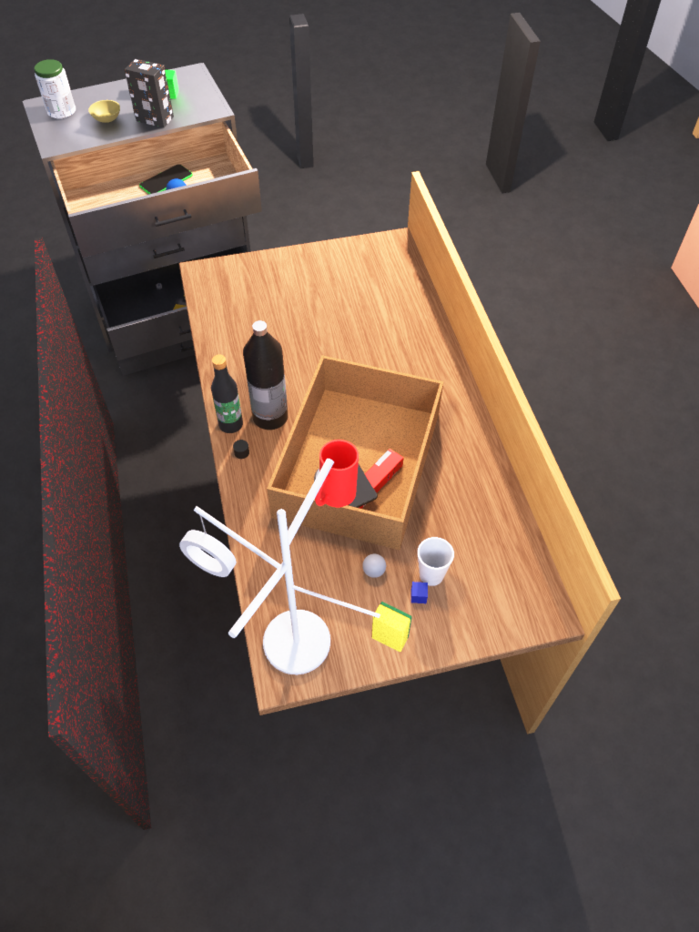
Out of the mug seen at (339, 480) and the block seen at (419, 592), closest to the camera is the mug.
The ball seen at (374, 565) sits 1.70 m from the camera.
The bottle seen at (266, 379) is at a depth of 1.81 m.
